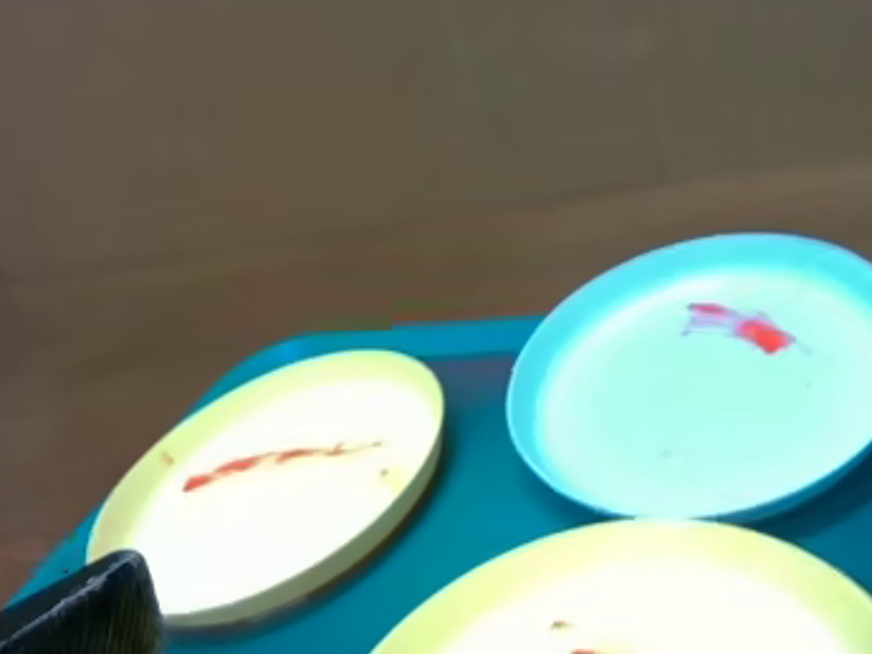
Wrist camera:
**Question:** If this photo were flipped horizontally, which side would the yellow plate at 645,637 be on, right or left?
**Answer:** left

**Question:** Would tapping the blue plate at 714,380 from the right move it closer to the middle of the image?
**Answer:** yes

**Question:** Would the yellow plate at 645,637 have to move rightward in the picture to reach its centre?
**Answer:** no

